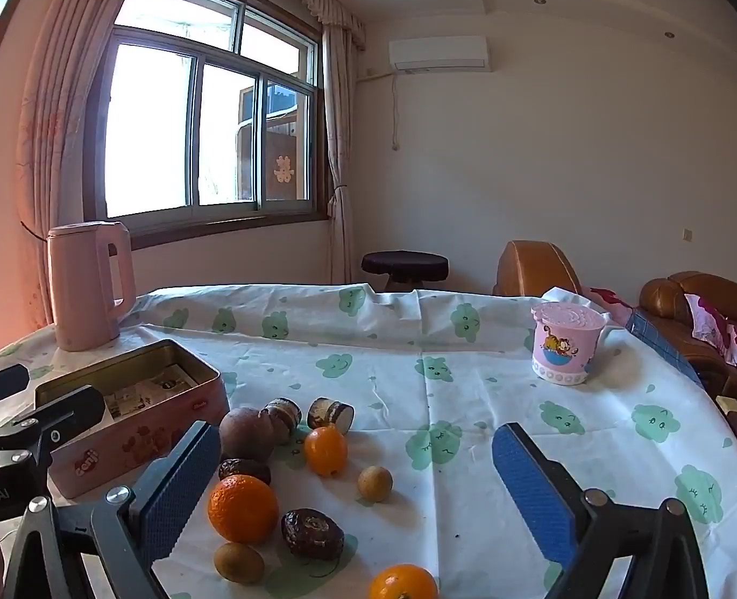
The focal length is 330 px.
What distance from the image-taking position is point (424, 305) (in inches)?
19.61

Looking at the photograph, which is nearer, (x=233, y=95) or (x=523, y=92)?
(x=233, y=95)

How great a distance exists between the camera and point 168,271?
1.310m

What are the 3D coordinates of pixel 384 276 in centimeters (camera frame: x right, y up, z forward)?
(12.5, 18.1, 258.7)

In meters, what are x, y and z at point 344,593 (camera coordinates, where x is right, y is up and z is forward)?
(-0.012, -0.165, 0.131)

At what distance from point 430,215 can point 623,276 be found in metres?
1.632

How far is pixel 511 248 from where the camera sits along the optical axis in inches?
60.23

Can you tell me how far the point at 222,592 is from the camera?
12.0 cm

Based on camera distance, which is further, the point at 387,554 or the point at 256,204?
the point at 256,204

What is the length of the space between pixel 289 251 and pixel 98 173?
1364 mm

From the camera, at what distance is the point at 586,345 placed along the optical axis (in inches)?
13.31

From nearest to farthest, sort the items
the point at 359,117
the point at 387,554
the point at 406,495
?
the point at 387,554
the point at 406,495
the point at 359,117

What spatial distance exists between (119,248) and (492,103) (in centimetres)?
258.2

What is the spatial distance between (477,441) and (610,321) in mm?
339

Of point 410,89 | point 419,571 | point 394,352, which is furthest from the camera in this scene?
point 410,89

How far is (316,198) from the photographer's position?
241.4 cm

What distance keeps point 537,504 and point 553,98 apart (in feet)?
9.114

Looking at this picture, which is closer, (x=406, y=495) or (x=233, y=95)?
(x=406, y=495)

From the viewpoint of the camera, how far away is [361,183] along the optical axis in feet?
8.742

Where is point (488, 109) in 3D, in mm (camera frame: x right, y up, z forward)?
(922, 1475, 2120)

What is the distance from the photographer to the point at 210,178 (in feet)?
5.189

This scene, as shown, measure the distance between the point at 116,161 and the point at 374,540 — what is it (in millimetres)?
1576

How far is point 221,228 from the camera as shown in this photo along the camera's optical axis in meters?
1.582
